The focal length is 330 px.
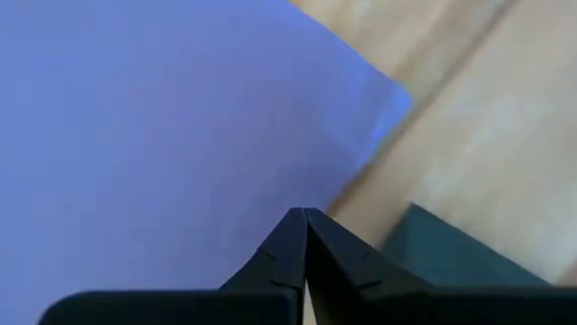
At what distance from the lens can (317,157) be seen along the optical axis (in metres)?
0.124

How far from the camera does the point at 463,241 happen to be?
0.380ft

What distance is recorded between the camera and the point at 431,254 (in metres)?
0.116

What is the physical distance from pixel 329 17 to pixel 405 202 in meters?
0.075

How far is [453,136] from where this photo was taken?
121 mm

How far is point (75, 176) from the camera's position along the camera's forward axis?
132 millimetres

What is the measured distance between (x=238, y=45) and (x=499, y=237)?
0.119 metres

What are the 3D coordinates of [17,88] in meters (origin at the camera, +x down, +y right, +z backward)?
(-0.031, -0.115, -0.135)

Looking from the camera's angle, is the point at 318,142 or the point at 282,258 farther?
the point at 318,142

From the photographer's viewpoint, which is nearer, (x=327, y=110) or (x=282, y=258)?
(x=282, y=258)

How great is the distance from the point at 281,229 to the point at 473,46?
9.8 cm

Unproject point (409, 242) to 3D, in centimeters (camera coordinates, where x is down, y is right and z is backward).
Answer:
(2.8, 4.2, -11.7)

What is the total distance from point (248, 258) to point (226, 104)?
0.195ft

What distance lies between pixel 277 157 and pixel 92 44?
90mm

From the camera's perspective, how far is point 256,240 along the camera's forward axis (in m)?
0.125

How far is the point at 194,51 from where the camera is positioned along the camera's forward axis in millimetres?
130

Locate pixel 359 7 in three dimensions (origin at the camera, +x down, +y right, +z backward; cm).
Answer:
(-5.8, 2.7, -12.6)

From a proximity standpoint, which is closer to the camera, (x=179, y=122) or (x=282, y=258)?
(x=282, y=258)

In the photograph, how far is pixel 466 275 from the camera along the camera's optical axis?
0.116 metres

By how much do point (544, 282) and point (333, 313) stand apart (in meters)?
0.090

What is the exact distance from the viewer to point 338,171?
124mm
